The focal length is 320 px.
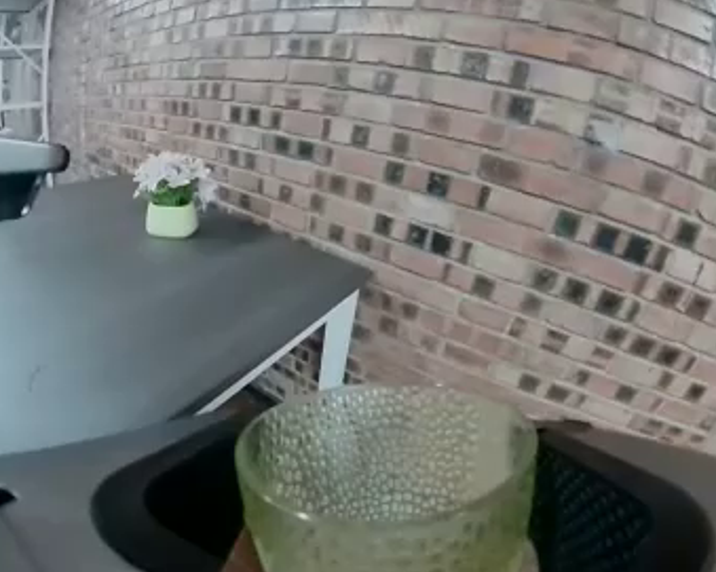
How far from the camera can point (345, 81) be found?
616mm

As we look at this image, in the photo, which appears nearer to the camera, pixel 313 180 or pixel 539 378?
pixel 539 378

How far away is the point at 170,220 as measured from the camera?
71.7 cm

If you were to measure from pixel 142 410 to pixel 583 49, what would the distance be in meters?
0.848

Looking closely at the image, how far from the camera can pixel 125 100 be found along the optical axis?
3.512 feet

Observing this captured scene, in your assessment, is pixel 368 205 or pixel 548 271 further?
pixel 368 205

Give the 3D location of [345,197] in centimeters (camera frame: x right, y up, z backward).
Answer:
(-3.1, 20.7, -72.6)

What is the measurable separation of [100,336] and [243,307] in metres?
0.236

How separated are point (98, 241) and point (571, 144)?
1.031 meters

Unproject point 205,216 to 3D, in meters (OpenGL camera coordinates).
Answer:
(-0.452, 0.200, -0.890)

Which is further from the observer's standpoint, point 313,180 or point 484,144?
point 313,180

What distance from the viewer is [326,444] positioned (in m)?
0.101

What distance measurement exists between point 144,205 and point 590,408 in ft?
4.420

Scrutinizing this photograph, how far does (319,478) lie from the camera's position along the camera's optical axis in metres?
0.099

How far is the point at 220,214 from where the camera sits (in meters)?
0.928

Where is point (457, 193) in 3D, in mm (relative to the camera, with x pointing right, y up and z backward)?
(196, 184, -596)

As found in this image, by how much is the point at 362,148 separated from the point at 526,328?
0.531 meters

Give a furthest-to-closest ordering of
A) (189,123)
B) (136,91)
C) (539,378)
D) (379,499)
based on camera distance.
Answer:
(136,91) > (189,123) > (539,378) > (379,499)

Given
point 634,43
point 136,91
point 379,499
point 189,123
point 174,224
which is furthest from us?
point 136,91

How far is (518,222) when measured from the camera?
0.558m

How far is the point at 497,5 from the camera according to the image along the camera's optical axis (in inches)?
16.43

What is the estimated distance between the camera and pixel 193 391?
0.384 meters

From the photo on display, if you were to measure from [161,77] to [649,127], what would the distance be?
139.6 centimetres
